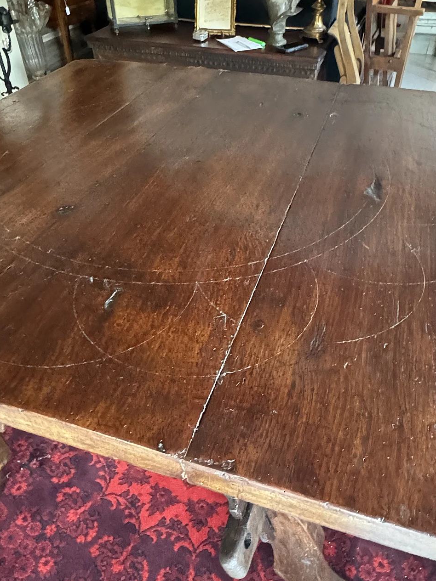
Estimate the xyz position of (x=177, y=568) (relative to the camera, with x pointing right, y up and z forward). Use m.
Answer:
(-0.10, -0.72, 1.25)

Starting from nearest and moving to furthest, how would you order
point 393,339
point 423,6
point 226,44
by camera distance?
point 393,339 < point 226,44 < point 423,6

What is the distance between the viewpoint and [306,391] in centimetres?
71

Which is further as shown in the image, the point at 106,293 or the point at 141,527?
the point at 141,527

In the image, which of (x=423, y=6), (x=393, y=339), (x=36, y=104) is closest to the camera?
(x=393, y=339)

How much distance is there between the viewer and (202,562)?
1.25 metres

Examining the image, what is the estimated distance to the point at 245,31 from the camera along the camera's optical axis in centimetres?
312

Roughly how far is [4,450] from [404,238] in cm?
121

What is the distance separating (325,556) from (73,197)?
3.63 feet

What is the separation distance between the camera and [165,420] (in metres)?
0.68

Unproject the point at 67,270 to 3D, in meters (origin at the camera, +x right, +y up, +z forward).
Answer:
(-0.29, 0.04, 0.95)

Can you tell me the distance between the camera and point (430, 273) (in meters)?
0.92

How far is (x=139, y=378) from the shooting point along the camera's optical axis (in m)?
0.74

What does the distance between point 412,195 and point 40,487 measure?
1298 mm

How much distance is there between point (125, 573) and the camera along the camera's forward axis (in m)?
1.24

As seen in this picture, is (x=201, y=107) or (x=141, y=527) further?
(x=201, y=107)

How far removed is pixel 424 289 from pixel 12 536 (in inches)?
48.6

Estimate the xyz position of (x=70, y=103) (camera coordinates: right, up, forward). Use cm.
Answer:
(-47, 60, 163)

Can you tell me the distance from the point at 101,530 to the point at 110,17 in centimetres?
285

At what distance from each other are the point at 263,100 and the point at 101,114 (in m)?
0.52

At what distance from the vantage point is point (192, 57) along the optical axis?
2.86 m

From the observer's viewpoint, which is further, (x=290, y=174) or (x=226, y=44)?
(x=226, y=44)

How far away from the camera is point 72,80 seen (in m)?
1.79
